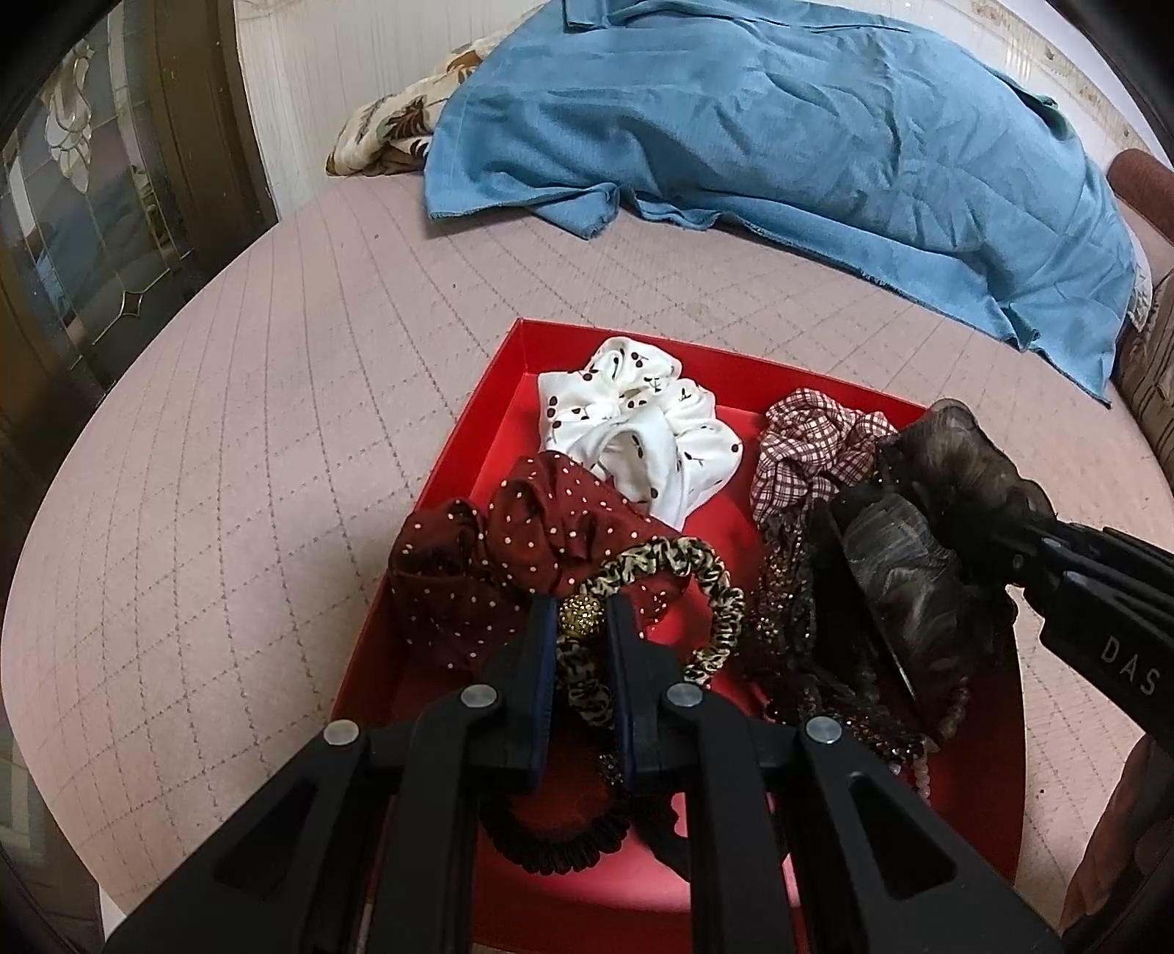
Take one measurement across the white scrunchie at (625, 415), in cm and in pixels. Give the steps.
Actual size ≈ 7.9 cm
Edges: (559, 372), (729, 478)
Apparent size = √((729 − 559)² + (478 − 372)²) = 200 px
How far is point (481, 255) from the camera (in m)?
0.326
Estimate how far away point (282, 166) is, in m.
0.627
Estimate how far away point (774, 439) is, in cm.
18.3
